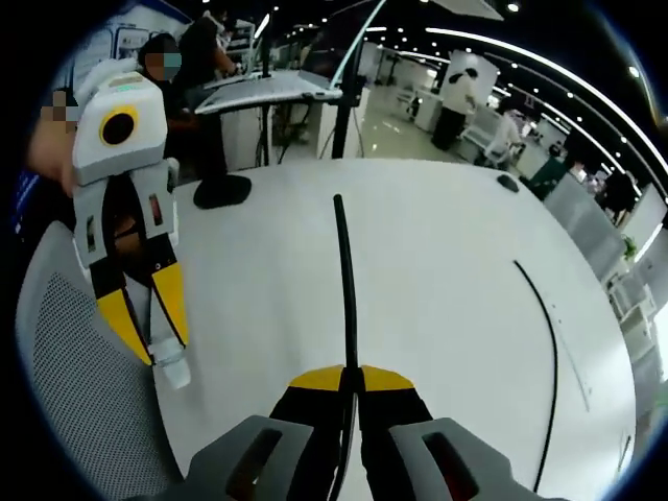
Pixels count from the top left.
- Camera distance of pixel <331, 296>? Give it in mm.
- Approximately 237 millimetres.
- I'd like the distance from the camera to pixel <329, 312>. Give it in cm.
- Estimated at 22.6 centimetres.
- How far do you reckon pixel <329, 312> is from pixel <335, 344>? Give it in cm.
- 3.6 centimetres
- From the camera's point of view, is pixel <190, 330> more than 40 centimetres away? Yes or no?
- No.
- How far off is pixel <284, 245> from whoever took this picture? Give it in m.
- It's about 0.271 metres away.
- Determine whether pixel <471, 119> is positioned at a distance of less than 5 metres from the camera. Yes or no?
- Yes.
